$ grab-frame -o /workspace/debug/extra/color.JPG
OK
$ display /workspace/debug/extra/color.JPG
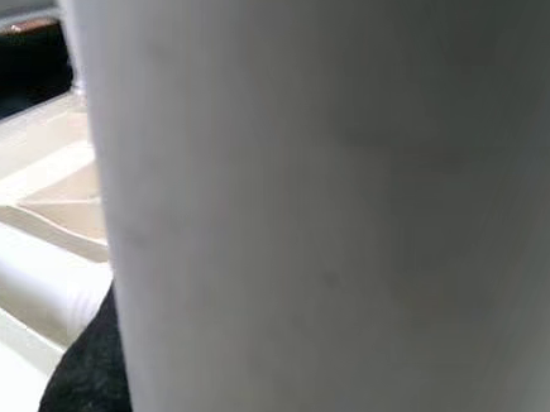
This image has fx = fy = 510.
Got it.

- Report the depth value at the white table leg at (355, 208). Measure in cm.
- The white table leg at (355, 208) appears at a camera distance of 4.5 cm.
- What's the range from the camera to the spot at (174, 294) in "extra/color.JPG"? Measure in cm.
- Measured from the camera, the spot at (174, 294) in "extra/color.JPG" is 5.4 cm away.
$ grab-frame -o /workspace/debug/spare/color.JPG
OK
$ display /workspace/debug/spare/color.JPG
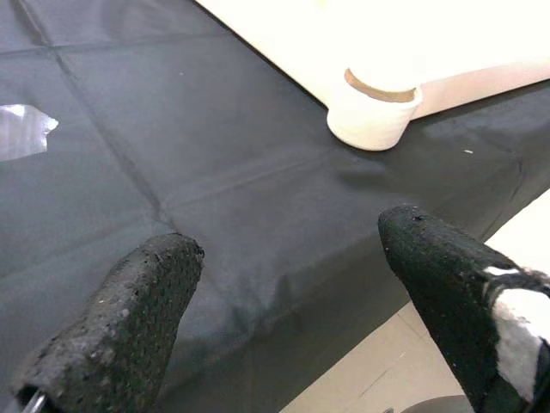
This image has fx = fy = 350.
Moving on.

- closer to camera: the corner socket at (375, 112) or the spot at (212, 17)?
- Of the corner socket at (375, 112) and the spot at (212, 17), the lower depth value goes to the corner socket at (375, 112).
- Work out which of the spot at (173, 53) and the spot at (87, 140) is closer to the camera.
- Of the spot at (173, 53) and the spot at (87, 140), nearest the camera position is the spot at (87, 140).
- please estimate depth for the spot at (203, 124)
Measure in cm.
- The spot at (203, 124) lies at roughly 25.5 cm from the camera.
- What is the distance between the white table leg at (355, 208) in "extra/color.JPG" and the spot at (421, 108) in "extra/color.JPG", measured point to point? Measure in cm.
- The estimated distance from the spot at (421, 108) in "extra/color.JPG" to the white table leg at (355, 208) in "extra/color.JPG" is 1.0 cm.
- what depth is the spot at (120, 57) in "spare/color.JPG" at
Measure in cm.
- The spot at (120, 57) in "spare/color.JPG" is at a depth of 29.2 cm.
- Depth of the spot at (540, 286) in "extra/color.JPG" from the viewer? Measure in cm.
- In camera coordinates, the spot at (540, 286) in "extra/color.JPG" has a depth of 5.2 cm.
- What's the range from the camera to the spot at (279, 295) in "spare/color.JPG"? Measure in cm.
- Along the camera's viewing axis, the spot at (279, 295) in "spare/color.JPG" is 17.7 cm out.
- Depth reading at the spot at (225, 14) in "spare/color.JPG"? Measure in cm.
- The spot at (225, 14) in "spare/color.JPG" is at a depth of 36.8 cm.
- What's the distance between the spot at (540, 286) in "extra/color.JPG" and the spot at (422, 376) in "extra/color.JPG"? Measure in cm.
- In the real scene, the spot at (540, 286) in "extra/color.JPG" and the spot at (422, 376) in "extra/color.JPG" are separated by 1.4 cm, point to point.
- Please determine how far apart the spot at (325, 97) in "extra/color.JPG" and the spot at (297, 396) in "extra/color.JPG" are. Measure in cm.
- distance from the spot at (325, 97) in "extra/color.JPG" to the spot at (297, 396) in "extra/color.JPG" is roughly 3.1 cm
